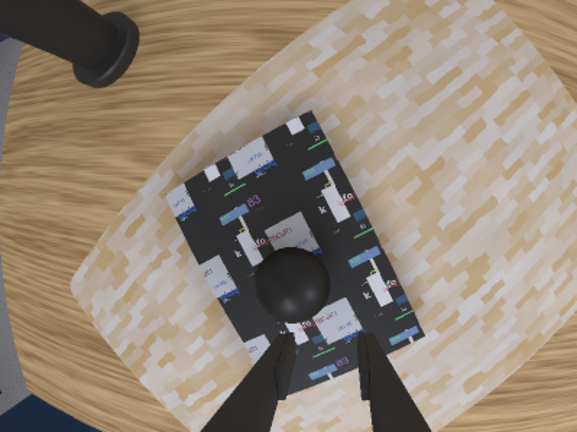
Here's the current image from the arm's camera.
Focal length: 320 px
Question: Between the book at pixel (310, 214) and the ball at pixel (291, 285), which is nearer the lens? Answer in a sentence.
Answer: Depth-wise, of the ball at pixel (291, 285) and the book at pixel (310, 214), the nearer is the ball.

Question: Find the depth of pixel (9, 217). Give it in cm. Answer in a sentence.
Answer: From where the picture was taken, pixel (9, 217) is about 34.6 centimetres away.

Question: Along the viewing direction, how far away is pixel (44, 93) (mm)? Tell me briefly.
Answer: Along the camera's viewing axis, pixel (44, 93) is 323 millimetres out.

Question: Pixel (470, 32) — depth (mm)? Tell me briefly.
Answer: In camera coordinates, pixel (470, 32) has a depth of 242 millimetres.

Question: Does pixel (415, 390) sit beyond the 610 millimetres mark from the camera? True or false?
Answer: false

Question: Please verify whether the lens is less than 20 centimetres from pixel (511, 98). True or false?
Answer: false

